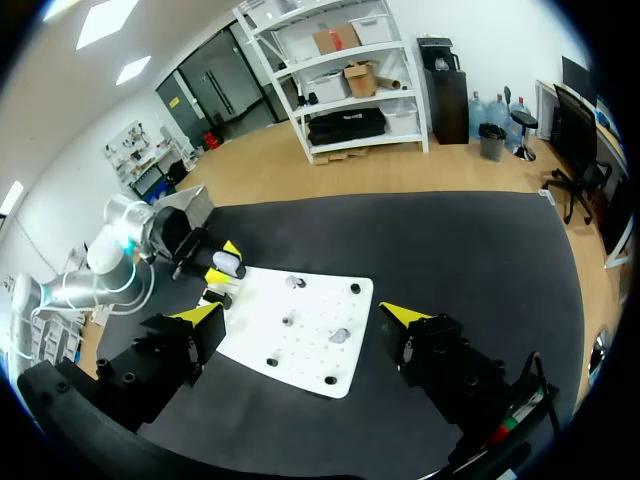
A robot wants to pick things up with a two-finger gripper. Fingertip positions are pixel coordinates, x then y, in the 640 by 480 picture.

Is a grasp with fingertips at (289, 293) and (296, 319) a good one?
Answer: No

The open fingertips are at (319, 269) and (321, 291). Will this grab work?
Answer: No

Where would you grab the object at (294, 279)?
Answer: [[285, 290], [308, 278]]

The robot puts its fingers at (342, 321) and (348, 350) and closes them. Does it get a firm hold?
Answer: Yes

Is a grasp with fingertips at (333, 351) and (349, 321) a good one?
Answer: No

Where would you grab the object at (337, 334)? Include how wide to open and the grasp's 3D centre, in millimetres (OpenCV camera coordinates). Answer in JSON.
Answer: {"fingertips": [[337, 317], [346, 356]], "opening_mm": 54, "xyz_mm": [41, 124, 231]}

